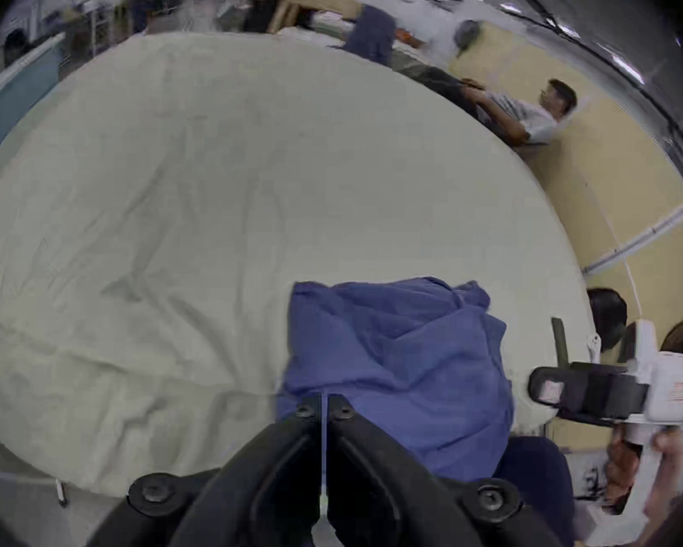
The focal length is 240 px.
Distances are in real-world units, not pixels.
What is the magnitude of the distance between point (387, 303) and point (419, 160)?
30.4 cm

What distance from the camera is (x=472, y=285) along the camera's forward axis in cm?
29.6

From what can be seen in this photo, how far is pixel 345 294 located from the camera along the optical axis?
0.684ft

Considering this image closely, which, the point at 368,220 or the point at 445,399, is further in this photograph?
the point at 368,220

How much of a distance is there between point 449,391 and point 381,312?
0.112 m

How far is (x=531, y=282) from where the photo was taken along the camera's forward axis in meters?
0.407

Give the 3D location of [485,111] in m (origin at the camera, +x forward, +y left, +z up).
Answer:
(1.049, -0.852, 0.964)

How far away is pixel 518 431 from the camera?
25.2 cm

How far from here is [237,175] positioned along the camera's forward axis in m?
0.233

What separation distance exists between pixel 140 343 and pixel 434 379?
10.31 inches

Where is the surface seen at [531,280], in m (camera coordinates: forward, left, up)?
(0.412, -0.407, -0.007)

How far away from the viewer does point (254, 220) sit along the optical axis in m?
0.220

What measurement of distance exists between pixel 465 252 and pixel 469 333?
14.3 cm

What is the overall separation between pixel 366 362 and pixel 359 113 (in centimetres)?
42.6

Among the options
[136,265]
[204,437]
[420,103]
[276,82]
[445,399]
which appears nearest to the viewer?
[204,437]

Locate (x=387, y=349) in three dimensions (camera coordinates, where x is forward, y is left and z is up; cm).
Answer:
(20.0, -4.1, -6.6)

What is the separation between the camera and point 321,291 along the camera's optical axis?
206mm

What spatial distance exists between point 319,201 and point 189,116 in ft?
0.753

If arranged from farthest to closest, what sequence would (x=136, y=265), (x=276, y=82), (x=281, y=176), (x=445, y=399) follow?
(x=276, y=82) > (x=281, y=176) > (x=445, y=399) > (x=136, y=265)

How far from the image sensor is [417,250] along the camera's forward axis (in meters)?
0.288

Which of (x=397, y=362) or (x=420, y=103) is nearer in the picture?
(x=397, y=362)

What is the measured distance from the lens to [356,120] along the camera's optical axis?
1.210 feet

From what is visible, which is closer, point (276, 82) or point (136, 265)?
point (136, 265)
